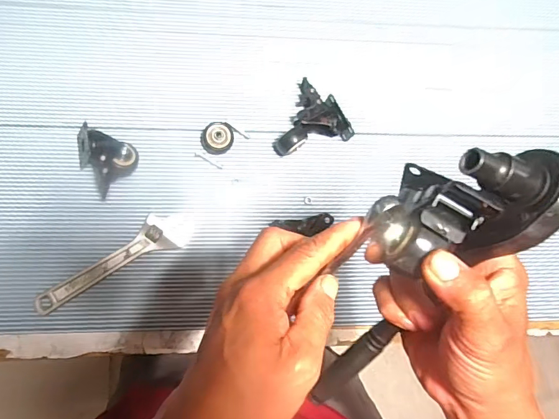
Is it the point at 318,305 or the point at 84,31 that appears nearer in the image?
the point at 318,305

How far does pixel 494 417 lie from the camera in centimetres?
26.3

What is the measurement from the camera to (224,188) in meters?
0.519

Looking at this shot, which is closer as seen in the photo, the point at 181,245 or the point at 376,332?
the point at 376,332

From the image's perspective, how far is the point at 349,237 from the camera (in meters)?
0.262

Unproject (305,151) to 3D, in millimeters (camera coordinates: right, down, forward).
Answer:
(32, -75, 551)

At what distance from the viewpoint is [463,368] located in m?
0.248

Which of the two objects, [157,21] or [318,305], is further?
[157,21]

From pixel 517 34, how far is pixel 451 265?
69.3 cm

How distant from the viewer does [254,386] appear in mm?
224

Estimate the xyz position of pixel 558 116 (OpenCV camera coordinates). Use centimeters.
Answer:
(48.8, -16.4, 80.2)

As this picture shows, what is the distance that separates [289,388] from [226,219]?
308 mm

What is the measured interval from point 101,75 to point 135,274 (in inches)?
13.58

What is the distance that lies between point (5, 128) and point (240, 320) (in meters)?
0.518

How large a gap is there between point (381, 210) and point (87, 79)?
1.829 ft

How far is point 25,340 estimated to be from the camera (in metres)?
0.476

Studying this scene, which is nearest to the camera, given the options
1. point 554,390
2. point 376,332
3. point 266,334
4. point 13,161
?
point 266,334

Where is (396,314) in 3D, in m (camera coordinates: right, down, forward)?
(0.076, 0.070, 0.288)

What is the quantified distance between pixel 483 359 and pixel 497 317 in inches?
0.98

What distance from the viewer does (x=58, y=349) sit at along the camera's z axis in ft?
1.569

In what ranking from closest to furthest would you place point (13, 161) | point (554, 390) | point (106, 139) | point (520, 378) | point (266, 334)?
point (266, 334), point (520, 378), point (106, 139), point (13, 161), point (554, 390)

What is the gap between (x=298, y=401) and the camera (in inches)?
9.18

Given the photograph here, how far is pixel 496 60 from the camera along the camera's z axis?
781 millimetres
